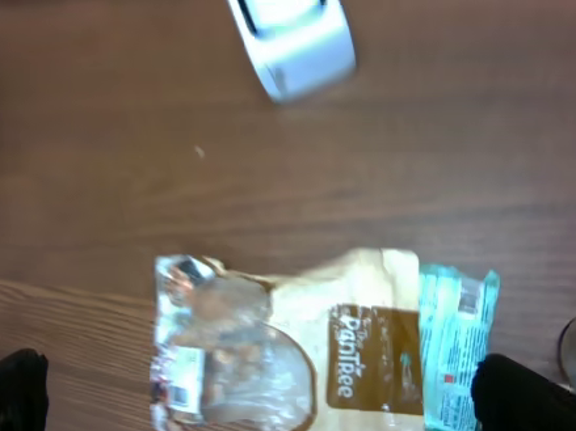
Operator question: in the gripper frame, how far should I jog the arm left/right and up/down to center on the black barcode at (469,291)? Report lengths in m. 0.141 m right and 0.104 m down
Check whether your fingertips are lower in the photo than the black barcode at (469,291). yes
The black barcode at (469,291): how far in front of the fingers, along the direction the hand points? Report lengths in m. 0.186 m
